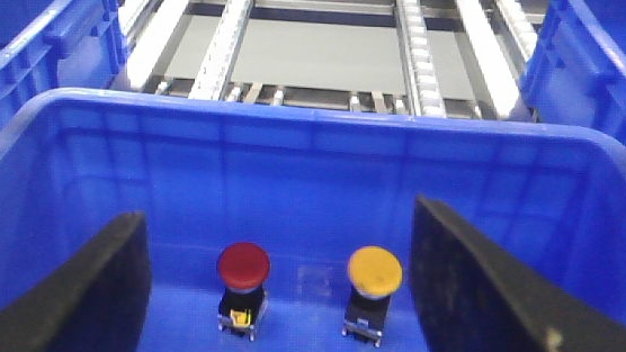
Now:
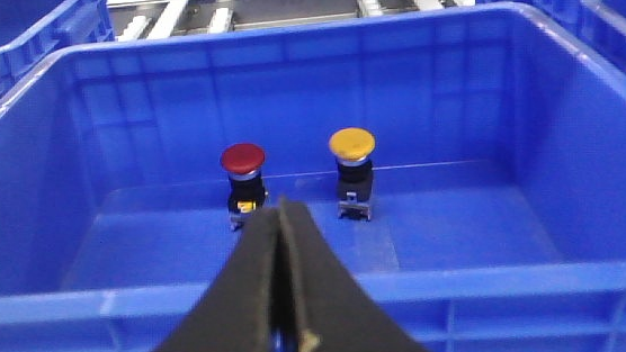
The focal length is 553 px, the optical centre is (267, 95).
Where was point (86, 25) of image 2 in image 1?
[86, 23]
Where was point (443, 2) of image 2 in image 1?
[489, 14]
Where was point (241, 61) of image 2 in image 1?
[259, 141]
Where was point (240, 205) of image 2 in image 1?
[233, 314]
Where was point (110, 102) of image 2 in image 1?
[99, 156]
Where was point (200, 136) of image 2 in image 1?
[199, 204]
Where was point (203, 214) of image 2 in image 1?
[189, 295]
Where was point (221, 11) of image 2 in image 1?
out of view
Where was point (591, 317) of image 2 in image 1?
out of view
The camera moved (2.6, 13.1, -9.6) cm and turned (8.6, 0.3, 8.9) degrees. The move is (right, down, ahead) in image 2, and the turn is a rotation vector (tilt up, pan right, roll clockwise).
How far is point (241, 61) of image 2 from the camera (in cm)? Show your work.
Same point in image 1: (259, 141)
Lens distortion: small
With the camera's turn undone = (259, 141) rotated by (-8.6, -0.3, -8.9) degrees = (270, 227)
Shift in y = 227 − 61 = 166 px
Pixels from centre = 227 − 95 = 132 px
Depth = (focal length × move down − pixels from centre × move ahead) ÷ shift = (553 × 13.1 − 132 × (-9.6)) ÷ 166 = (7244.3 − (-1267.2)) ÷ 166 = 8511.5 ÷ 166 = 51.3 cm
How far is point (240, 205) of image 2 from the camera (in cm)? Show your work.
Same point in image 1: (233, 314)
Lens distortion: small
With the camera's turn undone = (233, 314) rotated by (-8.6, -0.3, -8.9) degrees = (271, 420)
Shift in y = 420 − 205 = 215 px
Pixels from centre = 420 − 95 = 325 px
Depth = (focal length × move down − pixels from centre × move ahead) ÷ shift = (553 × 13.1 − 325 × (-9.6)) ÷ 215 = (7244.3 − (-3120)) ÷ 215 = 10364.3 ÷ 215 = 48.2 cm
